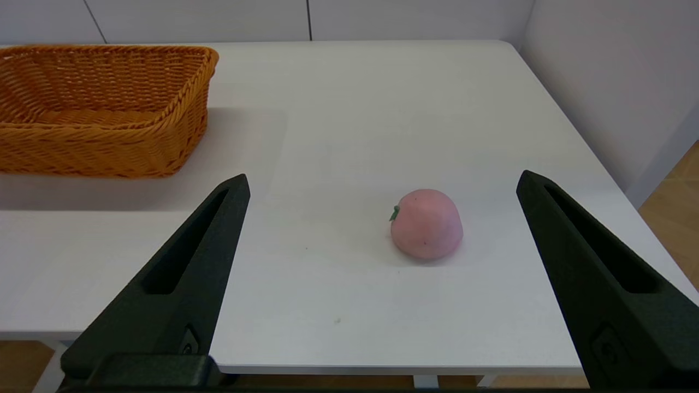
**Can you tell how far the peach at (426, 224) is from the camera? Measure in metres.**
0.270 metres

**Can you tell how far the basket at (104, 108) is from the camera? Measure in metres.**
0.482 metres

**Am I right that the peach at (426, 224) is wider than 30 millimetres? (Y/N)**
Y

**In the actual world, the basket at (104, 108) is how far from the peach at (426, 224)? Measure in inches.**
18.6 inches

